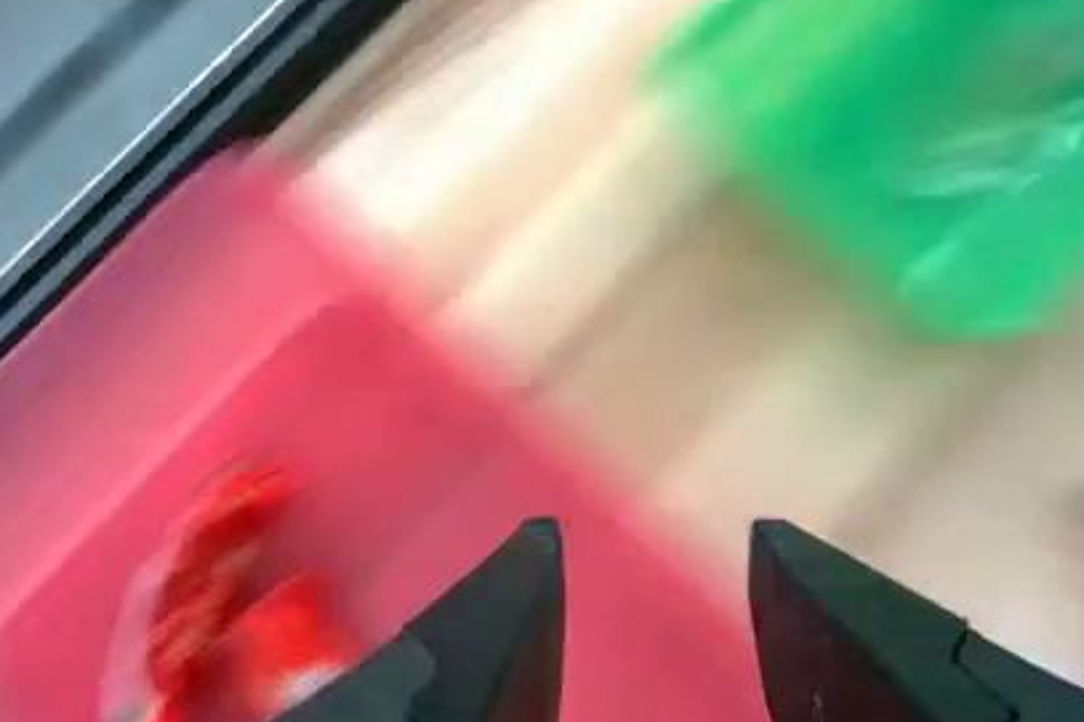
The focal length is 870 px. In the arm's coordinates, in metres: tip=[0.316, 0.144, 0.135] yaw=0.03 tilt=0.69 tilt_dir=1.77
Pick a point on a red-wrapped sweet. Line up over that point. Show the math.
Red-wrapped sweet: pixel (227, 616)
Going straight down, the gripper lands at: (687, 633)
Gap right in the picture ~ -0.131 m
Gap up in the picture ~ 0.005 m
Picture right, in the arm's axes = (cos(yaw), sin(yaw)) = (cos(0.03), sin(0.03)) = (1.000, 0.030)
Picture up, in the arm's axes = (-sin(yaw), cos(yaw)) = (-0.030, 1.000)
Move = gap right * picture right + gap up * picture up = -0.131 * (1.000, 0.030) + 0.005 * (-0.030, 1.000) = (-0.131, 0.001) m
Goal = tip + move = (0.316, 0.144) + (-0.131, 0.001) = (0.185, 0.145) m
Distance to move = sqrt((-0.131)**2 + 0.001**2) = 0.131 m
Already lined up (within 0.02 m)? 0.131 >= 0.02, so no
